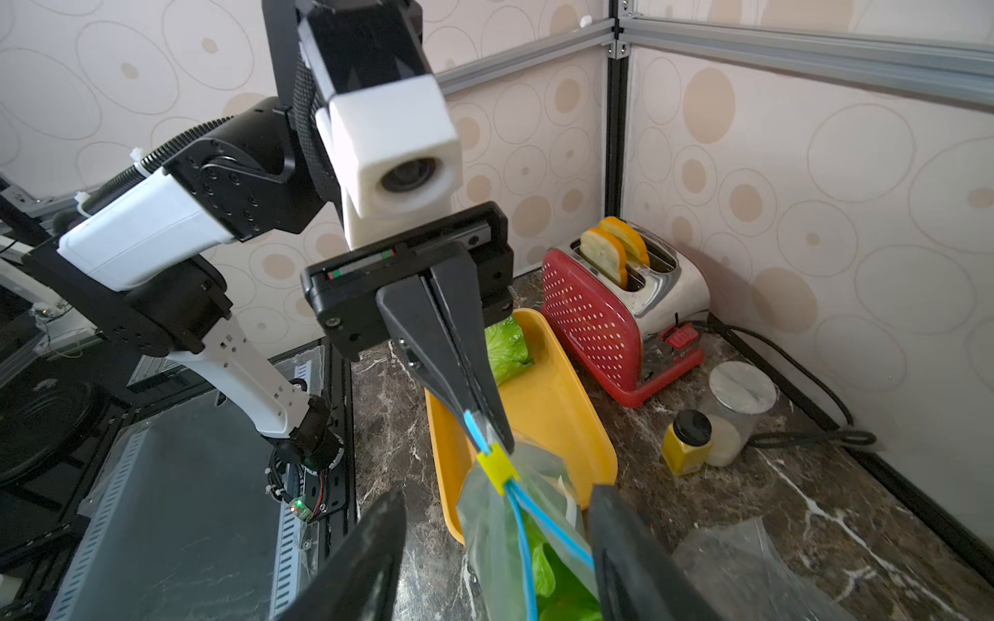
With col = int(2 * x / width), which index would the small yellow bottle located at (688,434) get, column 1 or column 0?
column 1
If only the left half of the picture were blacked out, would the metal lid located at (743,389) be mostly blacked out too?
no
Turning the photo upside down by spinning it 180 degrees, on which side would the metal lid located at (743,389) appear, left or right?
left
